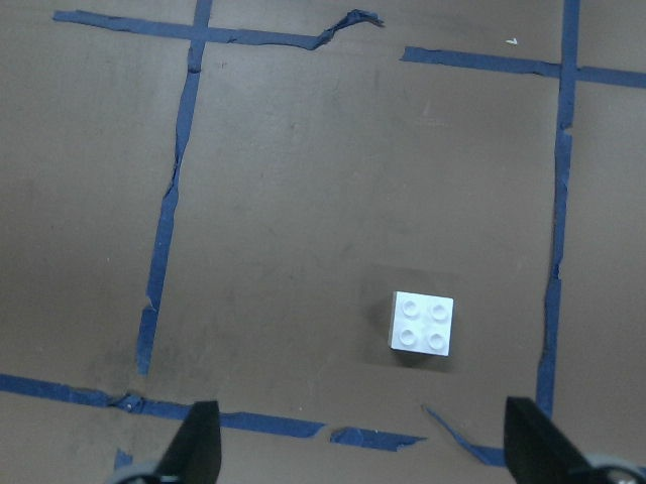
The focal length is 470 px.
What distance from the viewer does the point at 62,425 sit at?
0.28 m

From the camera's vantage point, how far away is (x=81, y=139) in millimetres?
303

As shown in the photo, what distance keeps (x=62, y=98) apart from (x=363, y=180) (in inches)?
8.07

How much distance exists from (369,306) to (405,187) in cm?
7.6

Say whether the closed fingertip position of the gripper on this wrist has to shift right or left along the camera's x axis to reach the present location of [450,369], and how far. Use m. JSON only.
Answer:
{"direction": "right", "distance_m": 0.062}

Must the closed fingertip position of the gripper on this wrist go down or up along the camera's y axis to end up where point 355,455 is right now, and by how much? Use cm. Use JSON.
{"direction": "down", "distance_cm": 6.6}

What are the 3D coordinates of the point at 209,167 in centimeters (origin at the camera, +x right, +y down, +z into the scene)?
(-7.3, -4.7, 29.6)

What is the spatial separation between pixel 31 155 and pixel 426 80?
25.8 cm

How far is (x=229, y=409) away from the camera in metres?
0.28

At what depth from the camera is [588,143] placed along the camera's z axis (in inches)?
11.32

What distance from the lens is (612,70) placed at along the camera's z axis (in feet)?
0.96

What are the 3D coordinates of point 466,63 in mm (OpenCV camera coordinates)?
(90, -114, 297)

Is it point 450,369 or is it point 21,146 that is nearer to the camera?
point 450,369

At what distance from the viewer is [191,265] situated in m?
0.29

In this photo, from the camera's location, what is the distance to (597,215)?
0.926ft

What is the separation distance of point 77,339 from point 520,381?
0.27 metres

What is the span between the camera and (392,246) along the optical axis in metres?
0.28

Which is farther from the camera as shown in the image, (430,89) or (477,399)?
(430,89)

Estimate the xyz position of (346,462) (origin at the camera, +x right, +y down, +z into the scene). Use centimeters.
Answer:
(1.2, 12.7, 27.1)

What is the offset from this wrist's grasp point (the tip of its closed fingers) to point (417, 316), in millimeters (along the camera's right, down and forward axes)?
(39, -17, 100)

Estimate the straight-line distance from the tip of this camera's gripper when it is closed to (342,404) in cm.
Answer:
12.1

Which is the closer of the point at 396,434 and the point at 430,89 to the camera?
the point at 396,434

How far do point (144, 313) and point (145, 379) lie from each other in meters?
0.04

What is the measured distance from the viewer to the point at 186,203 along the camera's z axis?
0.29 metres

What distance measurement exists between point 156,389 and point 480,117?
0.26m
